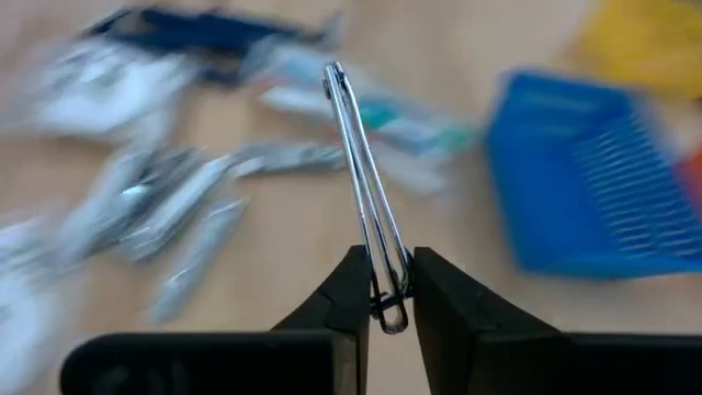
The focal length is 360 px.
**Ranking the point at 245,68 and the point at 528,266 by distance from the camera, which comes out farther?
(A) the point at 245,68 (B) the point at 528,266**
(A) the point at 245,68

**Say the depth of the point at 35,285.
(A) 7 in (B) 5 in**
(A) 7 in

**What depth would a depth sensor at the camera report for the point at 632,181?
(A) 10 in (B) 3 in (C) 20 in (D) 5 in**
(A) 10 in

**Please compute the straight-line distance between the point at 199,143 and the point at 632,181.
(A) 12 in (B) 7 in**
(A) 12 in

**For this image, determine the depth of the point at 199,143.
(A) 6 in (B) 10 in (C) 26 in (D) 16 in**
(B) 10 in

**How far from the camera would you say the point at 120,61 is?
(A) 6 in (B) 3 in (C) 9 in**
(C) 9 in

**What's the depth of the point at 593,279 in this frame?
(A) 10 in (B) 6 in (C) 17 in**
(A) 10 in

